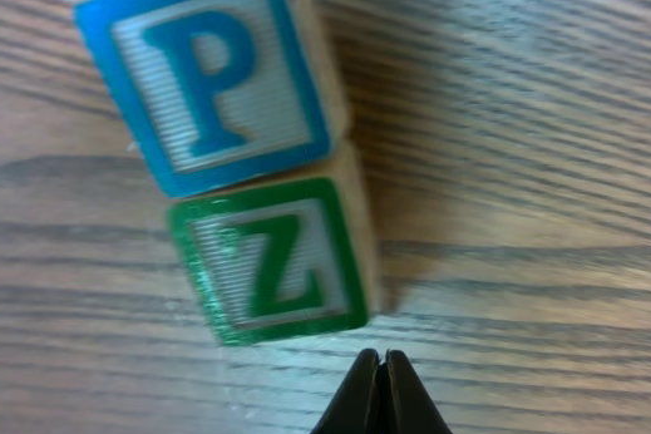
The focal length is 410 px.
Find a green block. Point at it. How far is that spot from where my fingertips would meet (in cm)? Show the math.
Where the fingertips would meet: at (379, 372), depth ~ 9.5 cm
Green block: at (262, 237), depth ~ 7.1 cm
Forward = object depth - fingertip depth = 7.1 - 9.5 = -2.4 cm
Right of the fingertips ~ -2.0 cm
Down from the fingertips ~ -3.2 cm
Total distance = sqrt(forward**2 + right**2 + down**2) = sqrt((-2.4)**2 + (-2.0)**2 + (-3.2)**2) = 4.5 cm
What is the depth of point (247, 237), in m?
0.071
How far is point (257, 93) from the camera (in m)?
0.060
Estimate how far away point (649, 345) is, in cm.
11.3
